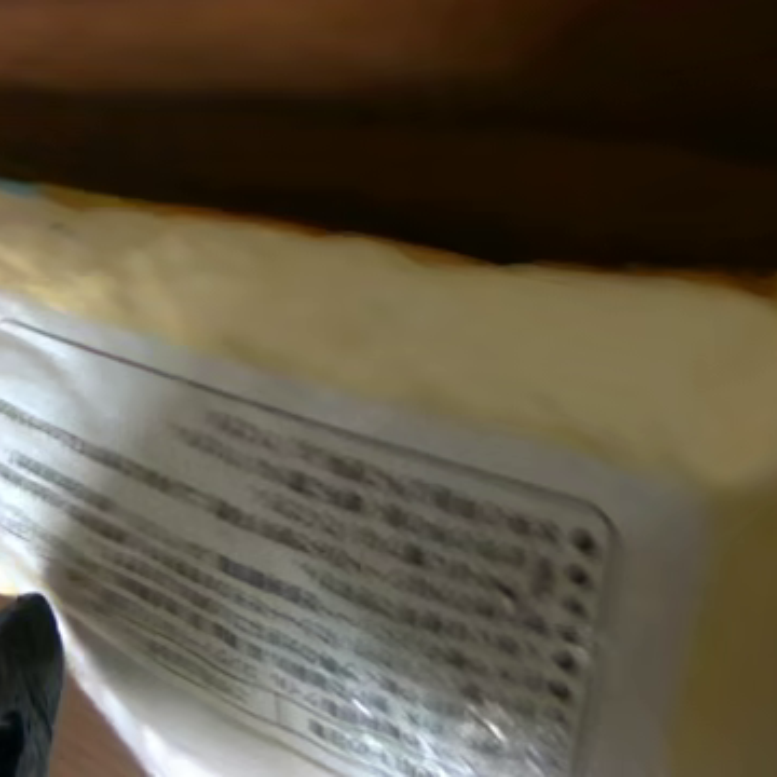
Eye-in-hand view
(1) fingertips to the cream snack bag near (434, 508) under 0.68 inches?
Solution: no
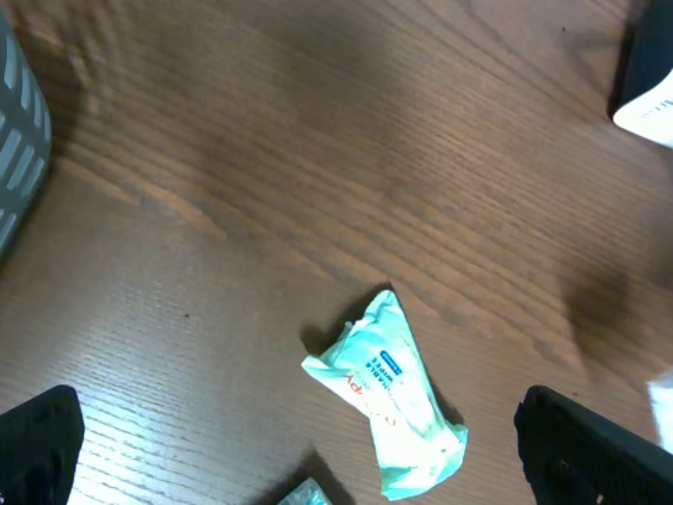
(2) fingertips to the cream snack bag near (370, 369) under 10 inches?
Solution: yes
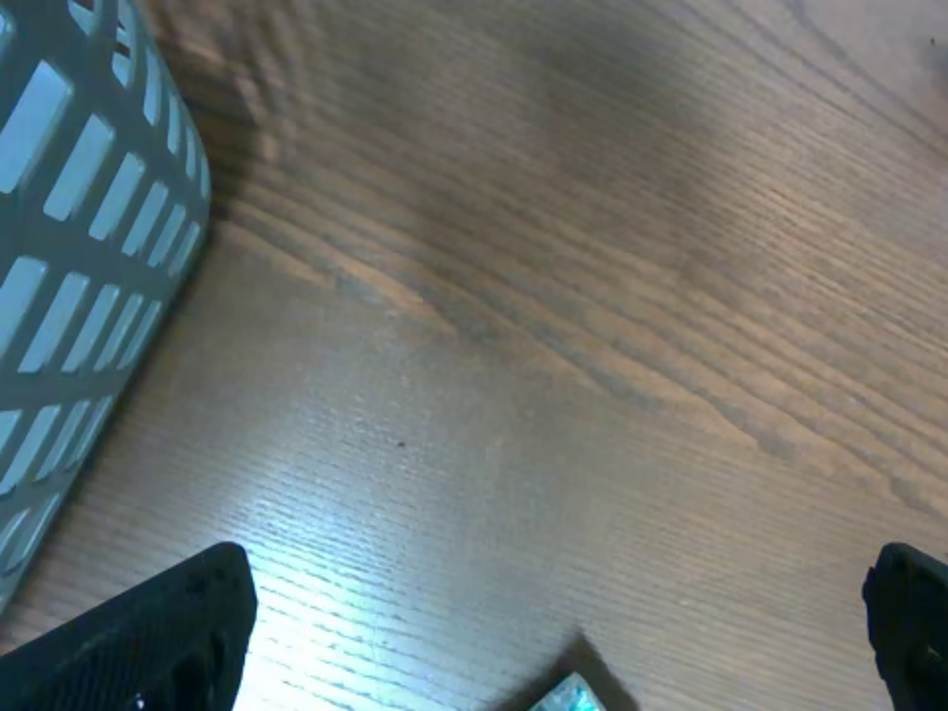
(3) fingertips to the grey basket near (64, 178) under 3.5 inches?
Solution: no
